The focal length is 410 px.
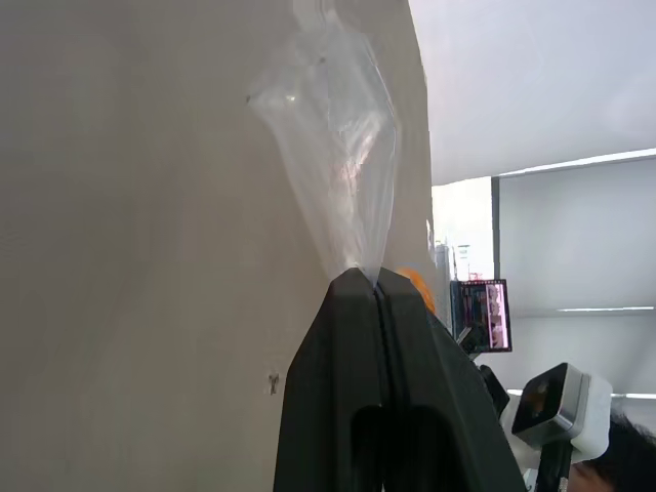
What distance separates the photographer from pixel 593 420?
0.226 meters

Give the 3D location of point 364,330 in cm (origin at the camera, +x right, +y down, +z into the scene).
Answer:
(0.6, 1.4, 6.8)

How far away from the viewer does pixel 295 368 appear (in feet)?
0.218

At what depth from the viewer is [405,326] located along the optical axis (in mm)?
69

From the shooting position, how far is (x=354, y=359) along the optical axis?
64 mm

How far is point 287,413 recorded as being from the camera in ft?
0.200

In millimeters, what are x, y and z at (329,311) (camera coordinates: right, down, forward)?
(0, 11, 74)

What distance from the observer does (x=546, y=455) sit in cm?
23.0

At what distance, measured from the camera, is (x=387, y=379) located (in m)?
0.064

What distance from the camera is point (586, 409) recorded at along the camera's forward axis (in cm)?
23.0

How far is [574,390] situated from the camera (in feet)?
0.780
